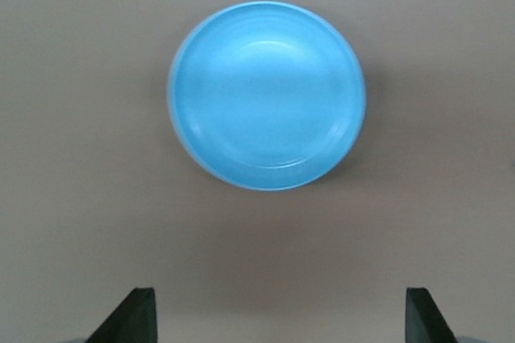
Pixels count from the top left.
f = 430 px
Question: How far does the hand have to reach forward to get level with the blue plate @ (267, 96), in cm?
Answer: 29

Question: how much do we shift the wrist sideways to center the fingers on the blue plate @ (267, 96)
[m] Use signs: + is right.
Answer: -0.03

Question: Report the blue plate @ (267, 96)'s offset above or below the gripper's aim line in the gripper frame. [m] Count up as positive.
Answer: 0.08

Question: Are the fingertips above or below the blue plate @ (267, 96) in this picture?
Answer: below

